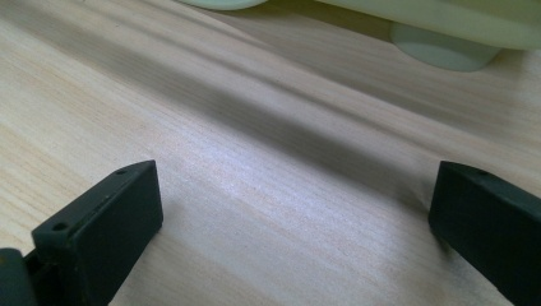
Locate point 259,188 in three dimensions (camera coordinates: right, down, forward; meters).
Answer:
(-0.004, 0.013, 0.103)

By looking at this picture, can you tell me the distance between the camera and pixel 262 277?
0.09 metres

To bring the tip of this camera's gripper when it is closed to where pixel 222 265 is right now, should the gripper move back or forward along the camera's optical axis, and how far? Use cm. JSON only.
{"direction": "back", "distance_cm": 2.1}

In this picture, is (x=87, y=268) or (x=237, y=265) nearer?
(x=87, y=268)

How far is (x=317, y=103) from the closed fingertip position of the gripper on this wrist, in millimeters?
31

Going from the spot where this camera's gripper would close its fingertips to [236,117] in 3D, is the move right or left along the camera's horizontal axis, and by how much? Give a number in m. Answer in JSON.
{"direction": "left", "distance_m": 0.023}

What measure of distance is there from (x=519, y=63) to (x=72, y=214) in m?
0.19

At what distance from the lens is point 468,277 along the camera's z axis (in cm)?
9.0

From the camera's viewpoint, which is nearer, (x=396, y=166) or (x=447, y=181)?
(x=447, y=181)

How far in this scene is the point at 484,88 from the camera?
0.13 m

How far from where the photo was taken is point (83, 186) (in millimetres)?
103

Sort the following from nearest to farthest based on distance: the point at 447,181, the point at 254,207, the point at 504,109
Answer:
the point at 447,181
the point at 254,207
the point at 504,109

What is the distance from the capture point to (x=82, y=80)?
12.6cm

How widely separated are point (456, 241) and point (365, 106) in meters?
0.06

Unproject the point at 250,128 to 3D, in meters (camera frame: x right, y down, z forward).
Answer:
(-0.008, -0.010, 0.115)

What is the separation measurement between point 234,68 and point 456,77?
104 millimetres

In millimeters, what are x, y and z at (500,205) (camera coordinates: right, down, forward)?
(52, 12, 62)

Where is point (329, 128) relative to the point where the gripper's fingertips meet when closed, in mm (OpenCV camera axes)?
(16, -17, 3)

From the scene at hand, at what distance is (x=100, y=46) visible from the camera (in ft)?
0.45

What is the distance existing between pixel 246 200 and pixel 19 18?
156 millimetres

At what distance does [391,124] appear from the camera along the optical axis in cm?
11.6

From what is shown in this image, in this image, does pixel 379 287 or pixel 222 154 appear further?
pixel 222 154

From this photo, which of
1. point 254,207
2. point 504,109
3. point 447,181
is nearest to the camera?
point 447,181

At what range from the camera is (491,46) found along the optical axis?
12.2cm

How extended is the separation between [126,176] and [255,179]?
4.7 centimetres

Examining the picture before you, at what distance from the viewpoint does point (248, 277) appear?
0.293 ft

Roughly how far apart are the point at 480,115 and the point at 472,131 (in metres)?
0.01
